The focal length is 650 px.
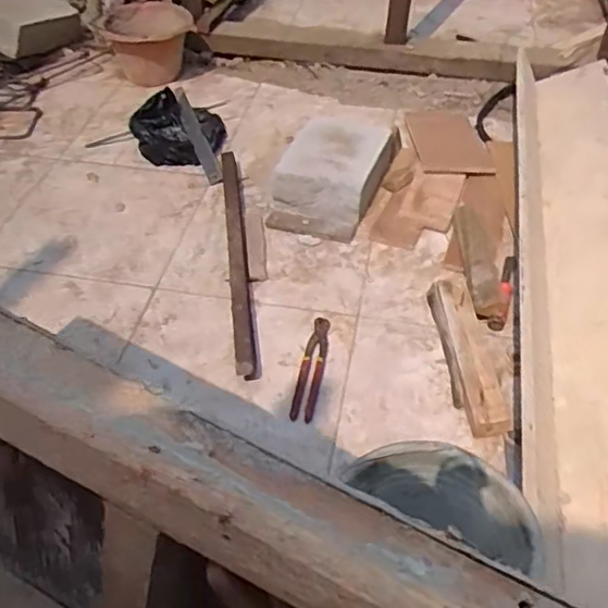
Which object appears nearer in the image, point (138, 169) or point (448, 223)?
point (448, 223)

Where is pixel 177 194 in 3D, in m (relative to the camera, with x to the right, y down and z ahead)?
(-0.288, -0.250, 1.474)

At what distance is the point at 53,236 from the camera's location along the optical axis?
1.348 meters

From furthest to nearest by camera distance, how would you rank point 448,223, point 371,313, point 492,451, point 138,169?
point 138,169 → point 448,223 → point 371,313 → point 492,451

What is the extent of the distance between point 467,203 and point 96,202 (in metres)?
0.813

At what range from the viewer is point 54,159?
1556 millimetres

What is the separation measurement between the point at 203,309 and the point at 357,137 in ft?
1.574

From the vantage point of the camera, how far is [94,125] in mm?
1632

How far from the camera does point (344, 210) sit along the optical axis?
54.08 inches

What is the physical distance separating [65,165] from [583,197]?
1169 millimetres

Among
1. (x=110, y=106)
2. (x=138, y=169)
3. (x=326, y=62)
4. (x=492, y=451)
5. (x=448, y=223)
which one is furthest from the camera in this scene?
(x=326, y=62)

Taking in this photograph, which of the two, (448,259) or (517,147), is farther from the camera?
(517,147)

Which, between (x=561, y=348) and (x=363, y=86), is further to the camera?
(x=363, y=86)

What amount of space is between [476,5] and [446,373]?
5.170ft

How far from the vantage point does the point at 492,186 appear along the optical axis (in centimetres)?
143.3

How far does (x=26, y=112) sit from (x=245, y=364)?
1.067 meters

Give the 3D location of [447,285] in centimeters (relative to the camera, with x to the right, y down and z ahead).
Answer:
(26.7, -3.4, 120.8)

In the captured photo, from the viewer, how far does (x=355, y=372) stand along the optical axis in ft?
3.671

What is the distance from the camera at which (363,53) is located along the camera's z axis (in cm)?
186.7

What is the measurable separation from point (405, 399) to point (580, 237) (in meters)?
0.535

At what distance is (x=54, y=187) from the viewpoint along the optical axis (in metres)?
1.476

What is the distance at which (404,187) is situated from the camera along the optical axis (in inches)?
57.09

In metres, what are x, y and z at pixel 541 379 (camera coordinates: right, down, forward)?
(0.376, 0.119, 1.032)
